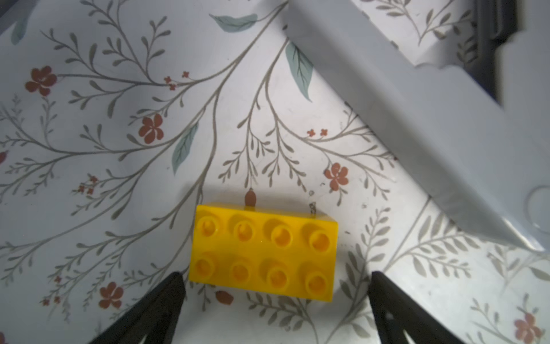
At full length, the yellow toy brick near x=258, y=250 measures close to 6 cm.
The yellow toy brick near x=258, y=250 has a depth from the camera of 9 cm.
